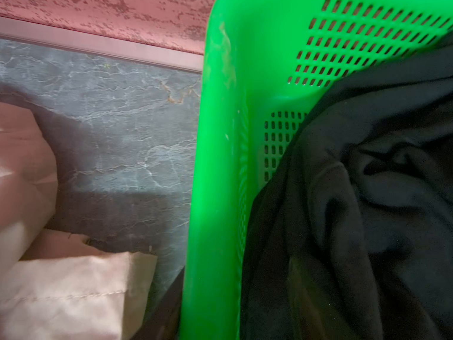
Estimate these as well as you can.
Input: Relative to the gripper, is the green basket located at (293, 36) on the left? Reply YES or NO.
Output: NO
Input: Quick check: fingertips to the green basket, along the approach axis, how far? Use a full sentence.
Output: Looking down the gripper's axis, the fingertips are behind the green basket by 9.1 cm.
Input: To line the tool tip up with the green basket, do you move up or down in the image? Use a full sentence.
Output: In the camera picture, the vertical way to aim at the green basket is up.
